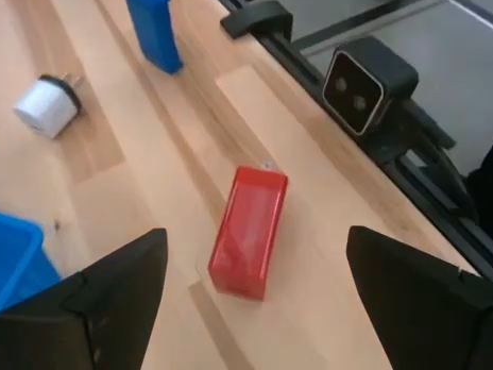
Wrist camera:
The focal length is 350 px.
The blue-and-white plug block at [151, 29] is where the red plug-shaped block at [243, 246] has to end up. Which way does it move, left or right?
[1] left
[2] right
1
The red plug-shaped block at [243, 246] won't move. To reach it, does the blue-and-white plug block at [151, 29] go up or down in the image?
[1] up
[2] down
2
Are the jaws located left of the small white power adapter in this frame?
[1] Yes
[2] No
2
